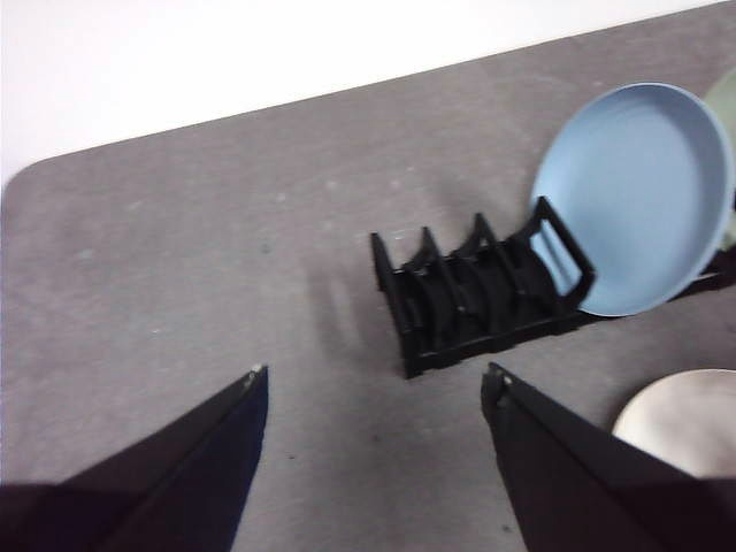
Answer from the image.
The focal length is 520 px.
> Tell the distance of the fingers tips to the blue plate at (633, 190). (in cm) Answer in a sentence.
The distance separating the blue plate at (633, 190) from the fingertips is 42.0 cm.
